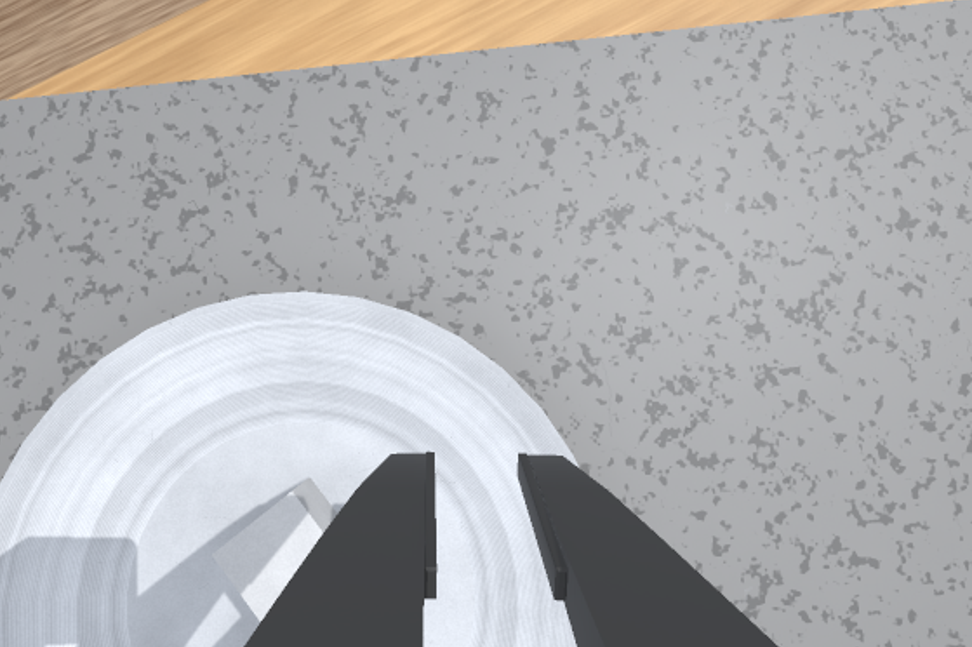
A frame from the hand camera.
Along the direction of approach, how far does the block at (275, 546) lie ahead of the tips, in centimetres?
6.4 centimetres along the approach axis.

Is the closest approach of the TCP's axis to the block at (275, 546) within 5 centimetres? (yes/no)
no

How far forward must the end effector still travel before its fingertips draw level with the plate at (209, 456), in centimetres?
9.9 centimetres ahead.

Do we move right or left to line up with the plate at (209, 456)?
The answer is left.

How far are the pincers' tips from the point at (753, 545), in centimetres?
It measures 16.2 centimetres.

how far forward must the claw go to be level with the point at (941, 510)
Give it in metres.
Still 0.094 metres.

